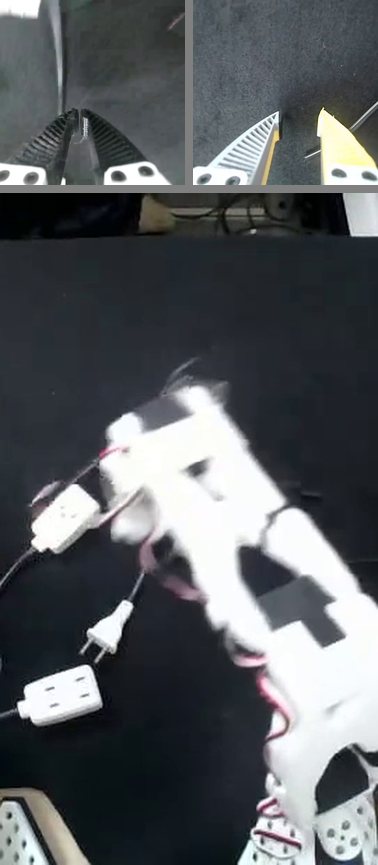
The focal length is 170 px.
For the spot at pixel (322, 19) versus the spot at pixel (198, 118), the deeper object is the spot at pixel (198, 118).
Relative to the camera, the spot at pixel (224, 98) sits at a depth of five inches.
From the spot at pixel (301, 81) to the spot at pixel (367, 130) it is two inches.
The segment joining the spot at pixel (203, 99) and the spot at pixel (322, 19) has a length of four inches.
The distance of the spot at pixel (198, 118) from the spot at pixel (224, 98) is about one inch.
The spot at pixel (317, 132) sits five inches from the camera.
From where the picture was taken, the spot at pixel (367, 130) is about five inches away.
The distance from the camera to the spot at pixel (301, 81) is five inches.
